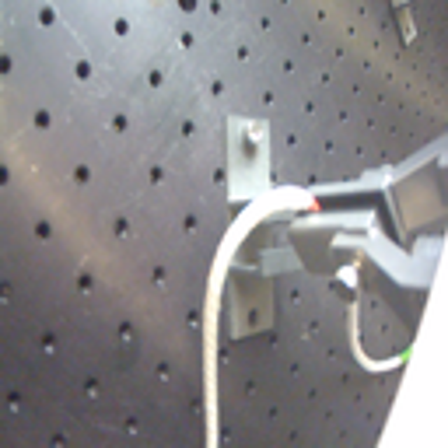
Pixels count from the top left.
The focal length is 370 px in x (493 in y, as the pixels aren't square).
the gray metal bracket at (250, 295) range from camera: 189 mm.
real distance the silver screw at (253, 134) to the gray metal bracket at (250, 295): 63 mm.
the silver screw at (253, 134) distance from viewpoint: 188 mm.
